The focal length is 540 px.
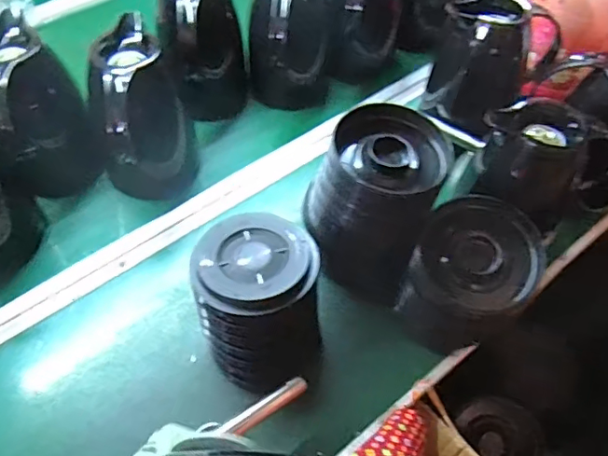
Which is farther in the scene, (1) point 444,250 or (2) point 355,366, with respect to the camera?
(2) point 355,366

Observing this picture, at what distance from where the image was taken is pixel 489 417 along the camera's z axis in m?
0.73

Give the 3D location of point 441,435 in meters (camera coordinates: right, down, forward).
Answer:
(0.152, 0.229, 0.605)

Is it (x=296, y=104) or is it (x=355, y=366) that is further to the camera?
(x=296, y=104)

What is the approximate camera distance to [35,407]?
57.2 cm

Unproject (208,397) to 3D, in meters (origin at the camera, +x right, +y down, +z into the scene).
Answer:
(-0.106, 0.187, 0.598)

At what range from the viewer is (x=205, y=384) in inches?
23.63

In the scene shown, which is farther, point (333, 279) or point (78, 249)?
point (78, 249)

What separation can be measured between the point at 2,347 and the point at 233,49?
49.9 cm

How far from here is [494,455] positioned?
2.346 ft

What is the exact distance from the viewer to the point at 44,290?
2.118 feet

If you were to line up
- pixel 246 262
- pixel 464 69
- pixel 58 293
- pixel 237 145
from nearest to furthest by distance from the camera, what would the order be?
pixel 246 262 < pixel 58 293 < pixel 464 69 < pixel 237 145

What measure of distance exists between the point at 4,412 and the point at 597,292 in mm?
756

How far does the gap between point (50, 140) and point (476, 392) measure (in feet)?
2.19

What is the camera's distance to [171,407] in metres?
0.58

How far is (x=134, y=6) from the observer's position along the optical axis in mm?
1051

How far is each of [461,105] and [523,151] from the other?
204mm

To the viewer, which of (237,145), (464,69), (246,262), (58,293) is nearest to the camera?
(246,262)

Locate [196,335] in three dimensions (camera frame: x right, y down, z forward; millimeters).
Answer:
(-124, 122, 620)

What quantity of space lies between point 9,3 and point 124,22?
380 millimetres

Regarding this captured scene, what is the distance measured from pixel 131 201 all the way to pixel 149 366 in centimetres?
25.5

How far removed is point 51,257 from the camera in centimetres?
69.7

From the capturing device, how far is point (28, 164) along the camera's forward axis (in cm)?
67.9
